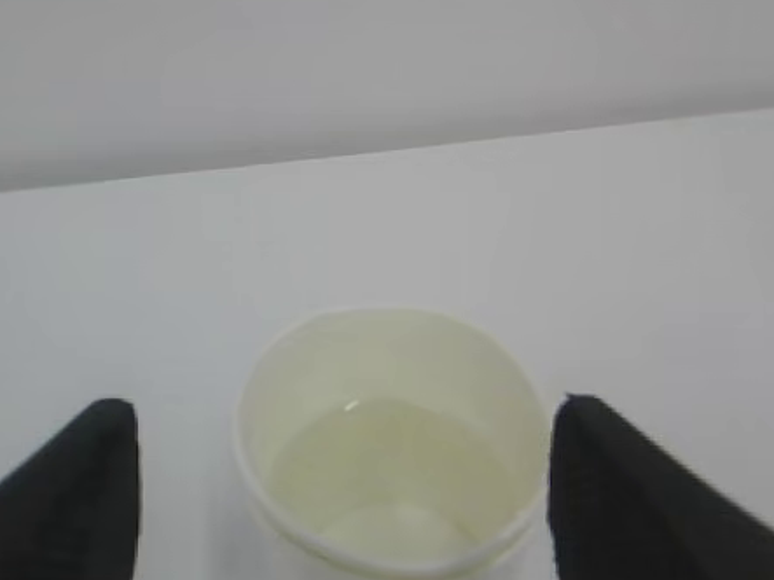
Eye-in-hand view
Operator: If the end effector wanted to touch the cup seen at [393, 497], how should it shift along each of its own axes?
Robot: Approximately 0.015 m to the right, 0.075 m down and 0.089 m forward.
